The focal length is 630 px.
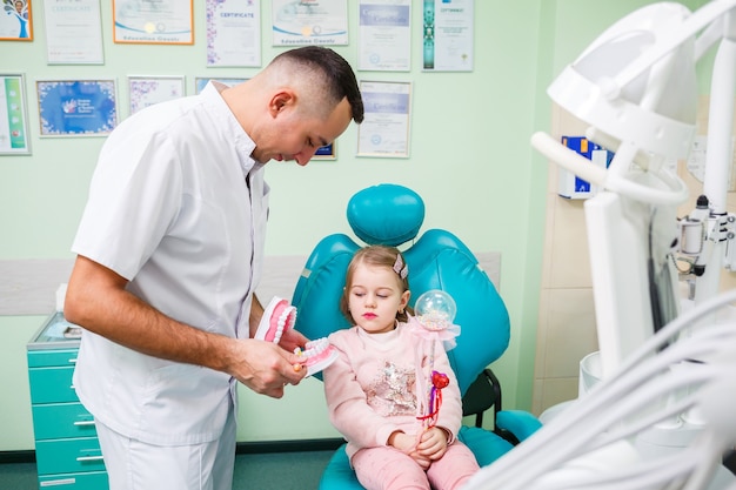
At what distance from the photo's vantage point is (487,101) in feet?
8.63

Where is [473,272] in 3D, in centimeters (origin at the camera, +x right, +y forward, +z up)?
(33, 200, -9)

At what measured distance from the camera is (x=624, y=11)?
2.46 m

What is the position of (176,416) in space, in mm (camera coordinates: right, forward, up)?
(-439, 1459, -394)

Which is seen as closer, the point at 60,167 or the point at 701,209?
the point at 701,209

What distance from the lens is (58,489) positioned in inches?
89.4

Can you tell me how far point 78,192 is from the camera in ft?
8.29

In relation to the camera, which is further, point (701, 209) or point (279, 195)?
point (279, 195)

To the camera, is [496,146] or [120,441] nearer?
[120,441]

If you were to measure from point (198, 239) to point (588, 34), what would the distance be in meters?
1.79

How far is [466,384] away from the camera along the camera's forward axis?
2049 mm

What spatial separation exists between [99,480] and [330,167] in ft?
4.78

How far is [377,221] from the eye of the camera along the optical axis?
1.95 metres

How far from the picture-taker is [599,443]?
509mm

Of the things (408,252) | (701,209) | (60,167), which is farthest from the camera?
(60,167)

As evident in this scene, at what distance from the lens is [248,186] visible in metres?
1.57

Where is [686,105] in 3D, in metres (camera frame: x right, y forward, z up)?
(0.32, 0.65, 0.14)

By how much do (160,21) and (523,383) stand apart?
214 centimetres

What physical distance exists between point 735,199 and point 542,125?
759mm

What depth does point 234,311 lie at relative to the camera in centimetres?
154

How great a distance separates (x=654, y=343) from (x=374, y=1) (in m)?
2.22

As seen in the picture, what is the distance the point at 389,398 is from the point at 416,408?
3.3 inches

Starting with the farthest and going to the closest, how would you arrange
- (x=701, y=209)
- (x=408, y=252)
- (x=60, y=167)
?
(x=60, y=167)
(x=408, y=252)
(x=701, y=209)
